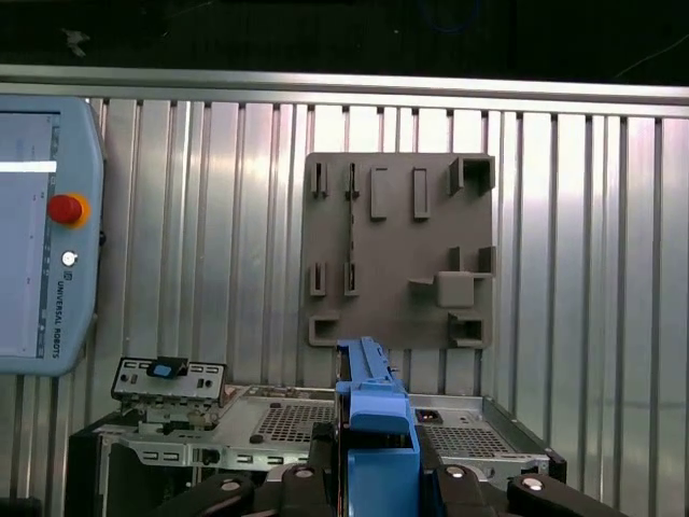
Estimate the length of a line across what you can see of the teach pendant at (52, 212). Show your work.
True size: about 29.5 cm
Edge pixels: (52, 96), (52, 376)
Apparent size = 376 - 96 = 280 px
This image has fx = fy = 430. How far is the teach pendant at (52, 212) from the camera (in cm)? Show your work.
Distance = focal length * true size / apparent size = 430 * 29.5 / 280 = 45.3 cm
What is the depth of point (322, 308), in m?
0.47
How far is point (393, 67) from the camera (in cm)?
128.6
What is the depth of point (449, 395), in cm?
46.5
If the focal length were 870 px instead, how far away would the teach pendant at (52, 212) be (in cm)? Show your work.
Distance = focal length * true size / apparent size = 870 * 29.5 / 280 = 91.7 cm
